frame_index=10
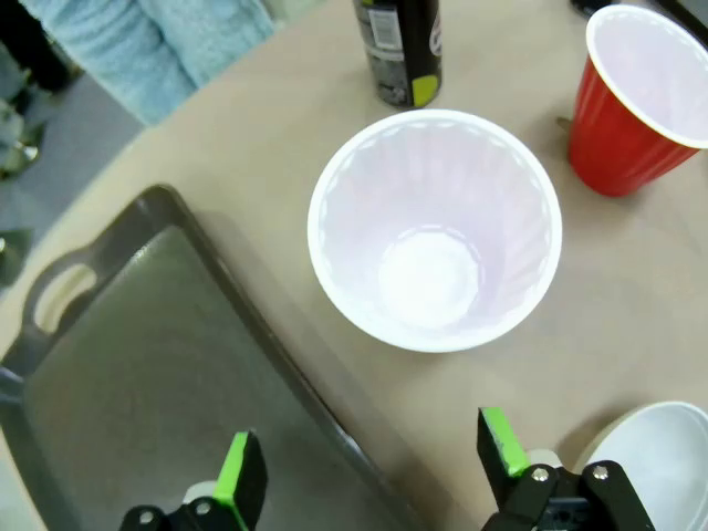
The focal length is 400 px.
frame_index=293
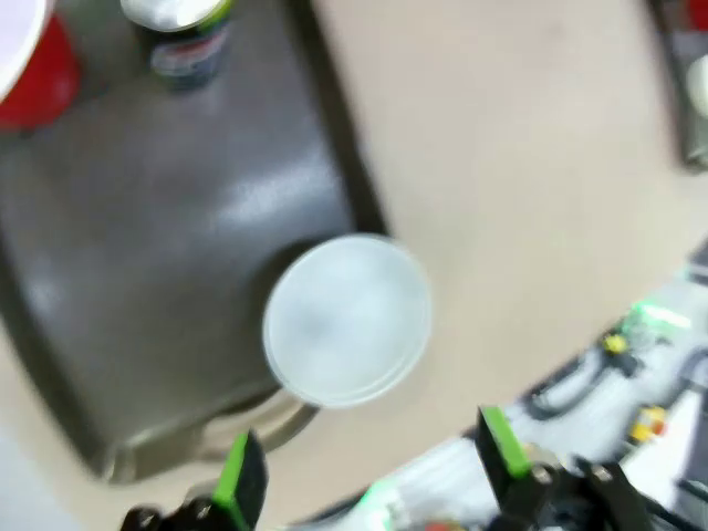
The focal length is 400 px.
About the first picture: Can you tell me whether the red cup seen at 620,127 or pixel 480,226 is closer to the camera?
The red cup seen at 620,127, it seems.
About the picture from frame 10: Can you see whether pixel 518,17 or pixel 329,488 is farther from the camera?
Pixel 518,17 is further away.
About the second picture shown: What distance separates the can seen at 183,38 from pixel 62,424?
Roughly 10.7 inches in a straight line.
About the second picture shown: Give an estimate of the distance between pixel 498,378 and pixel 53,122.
Close to 17.7 inches.
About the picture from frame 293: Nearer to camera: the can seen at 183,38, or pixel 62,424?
The can seen at 183,38 is nearer the lens.
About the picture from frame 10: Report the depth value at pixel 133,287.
Roughly 10.9 inches.
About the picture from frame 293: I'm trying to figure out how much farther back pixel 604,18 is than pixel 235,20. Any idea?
3.5 inches.
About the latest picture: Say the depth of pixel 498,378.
That's 15.0 inches.
